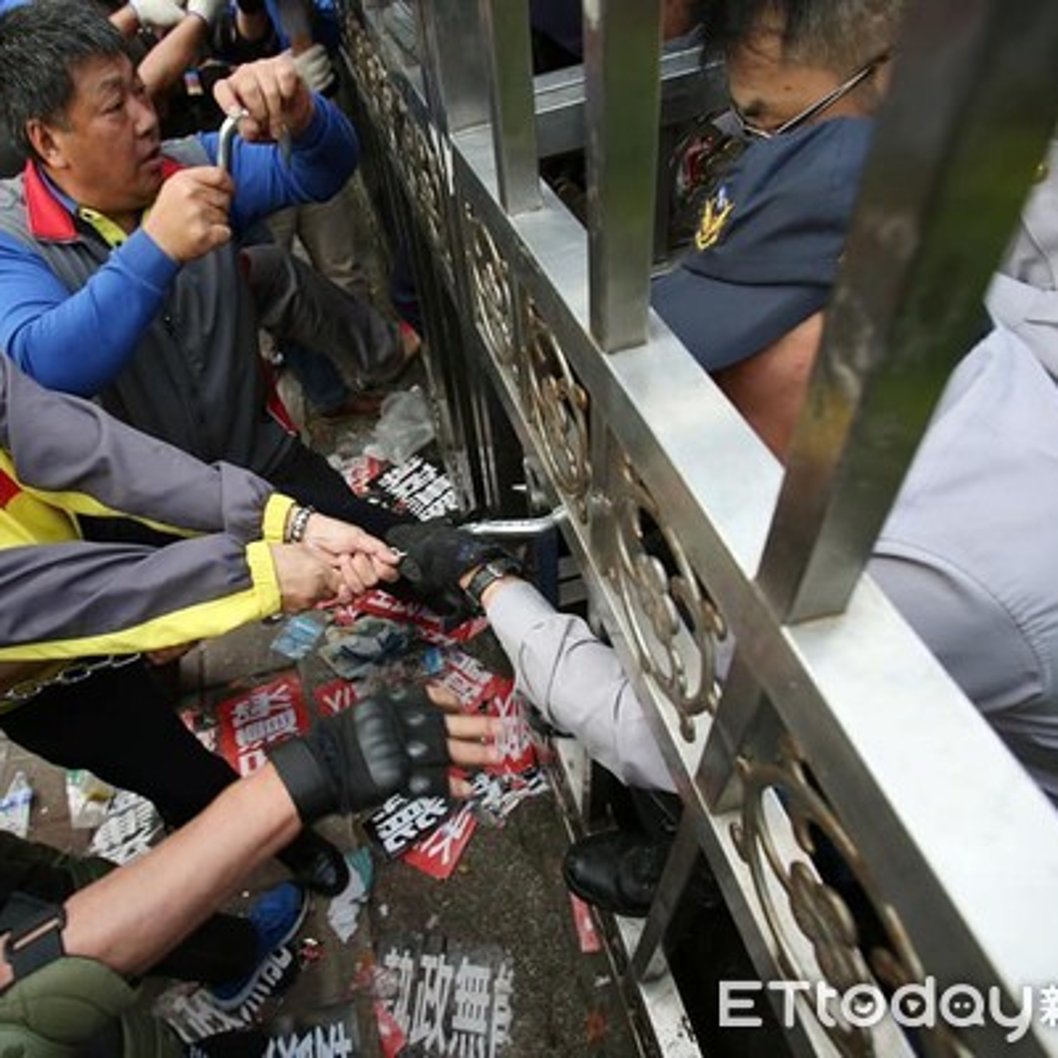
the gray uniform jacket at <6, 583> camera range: 107.0 centimetres
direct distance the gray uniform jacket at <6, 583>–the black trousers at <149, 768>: 41.5 centimetres
